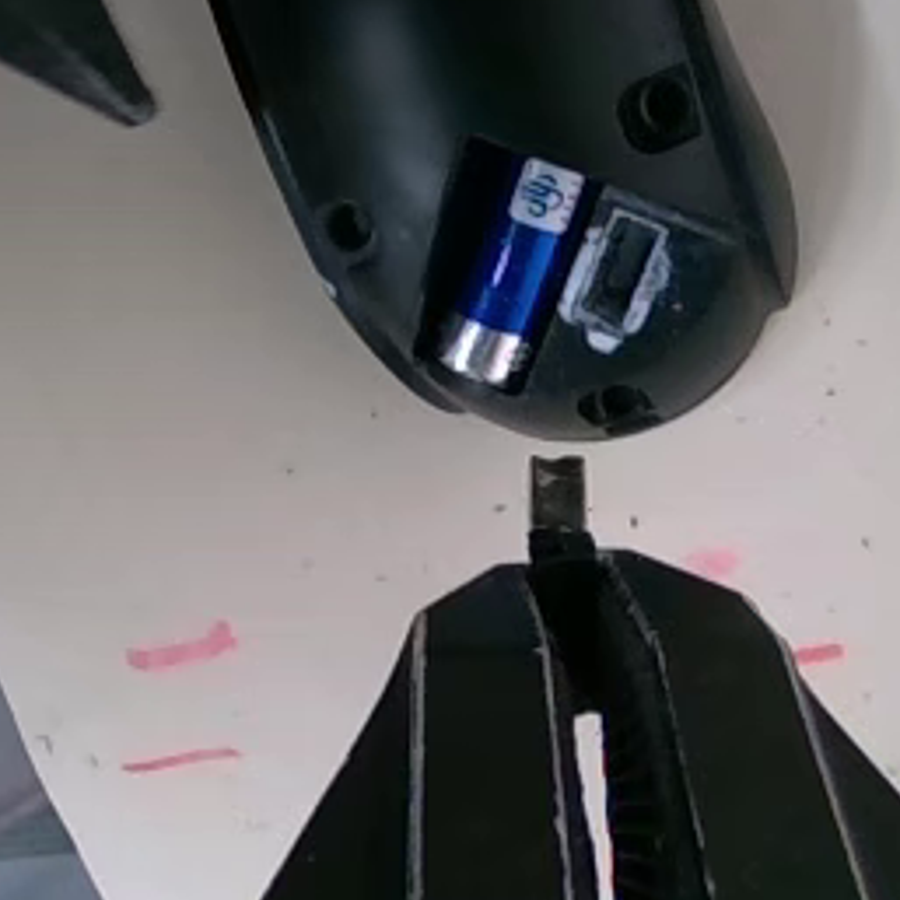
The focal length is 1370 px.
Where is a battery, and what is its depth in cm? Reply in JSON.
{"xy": [509, 295], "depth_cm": 16.6}
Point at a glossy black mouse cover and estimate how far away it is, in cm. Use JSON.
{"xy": [509, 120], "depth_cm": 15.8}
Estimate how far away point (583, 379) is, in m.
0.171
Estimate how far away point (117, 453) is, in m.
0.222
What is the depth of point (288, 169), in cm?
17.1
